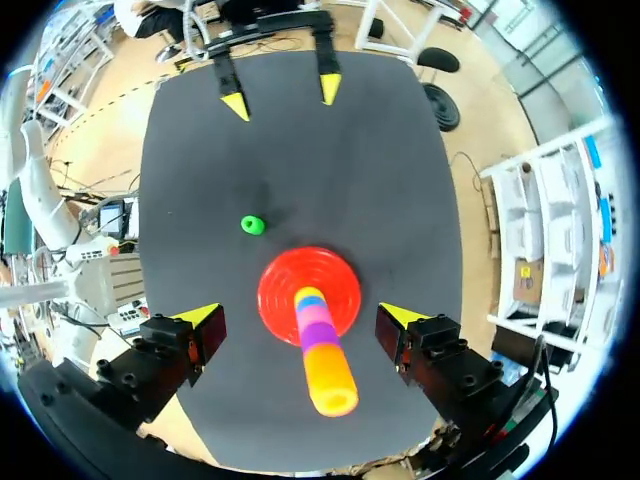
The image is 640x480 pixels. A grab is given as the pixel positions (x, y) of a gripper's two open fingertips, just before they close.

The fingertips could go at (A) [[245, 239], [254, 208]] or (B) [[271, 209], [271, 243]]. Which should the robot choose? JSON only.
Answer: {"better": "A", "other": "slips"}

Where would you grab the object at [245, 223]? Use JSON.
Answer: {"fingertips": [[250, 239], [260, 213]]}

